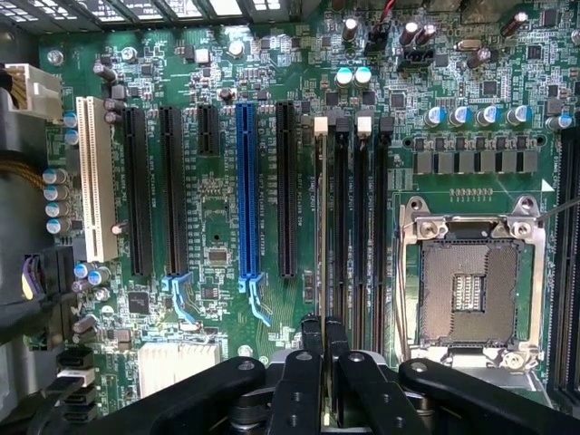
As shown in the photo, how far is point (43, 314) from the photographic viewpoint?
0.151 metres

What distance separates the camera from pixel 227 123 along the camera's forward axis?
0.622 ft

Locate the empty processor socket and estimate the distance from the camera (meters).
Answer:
(471, 290), 0.188 meters

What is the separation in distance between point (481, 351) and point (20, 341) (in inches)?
9.83

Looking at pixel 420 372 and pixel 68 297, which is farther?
pixel 68 297

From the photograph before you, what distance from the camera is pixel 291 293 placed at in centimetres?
19.6

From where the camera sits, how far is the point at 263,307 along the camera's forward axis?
0.650ft

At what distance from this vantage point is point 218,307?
20.0cm

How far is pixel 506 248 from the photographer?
7.20 inches

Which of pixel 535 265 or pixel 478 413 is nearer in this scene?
pixel 478 413

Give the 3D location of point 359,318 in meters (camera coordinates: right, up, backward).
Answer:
(0.038, -0.052, -0.192)

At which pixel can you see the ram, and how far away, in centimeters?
[322,218], 18.5 centimeters

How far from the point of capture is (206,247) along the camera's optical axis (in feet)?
0.647

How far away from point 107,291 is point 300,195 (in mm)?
124

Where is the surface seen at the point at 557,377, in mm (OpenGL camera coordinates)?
(141, -82, -186)

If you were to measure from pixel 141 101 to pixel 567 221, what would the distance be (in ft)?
0.750

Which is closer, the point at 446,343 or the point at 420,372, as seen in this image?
the point at 420,372

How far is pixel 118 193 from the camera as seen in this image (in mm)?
196

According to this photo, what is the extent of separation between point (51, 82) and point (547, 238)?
272 millimetres
